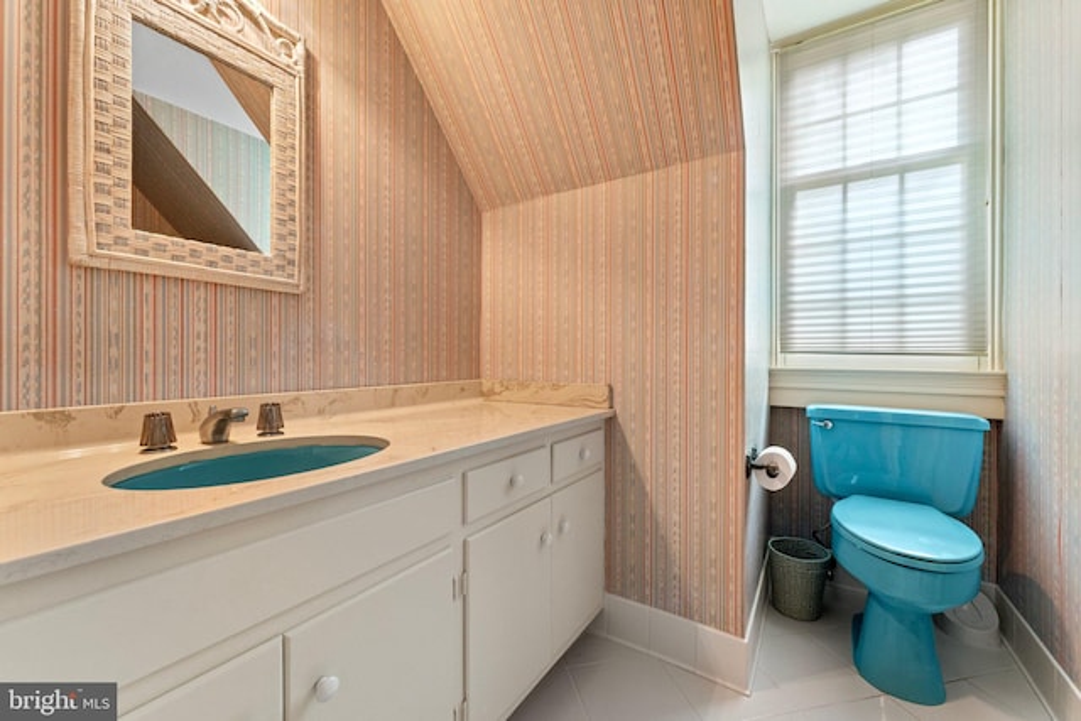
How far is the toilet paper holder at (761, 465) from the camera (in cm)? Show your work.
Endpoints: (744, 465), (779, 465)
True size ~ 11.4 cm
Apparent size = 779 - 744 = 35 px
Focal length ~ 440 px
Depth = focal length * true size / apparent size = 440 * 11.4 / 35 = 143.3 cm
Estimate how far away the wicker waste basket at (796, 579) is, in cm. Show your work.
Endpoints: (799, 537), (799, 621)
True size ~ 32.2 cm
Apparent size = 621 - 537 = 84 px
Depth = focal length * true size / apparent size = 440 * 32.2 / 84 = 168.7 cm
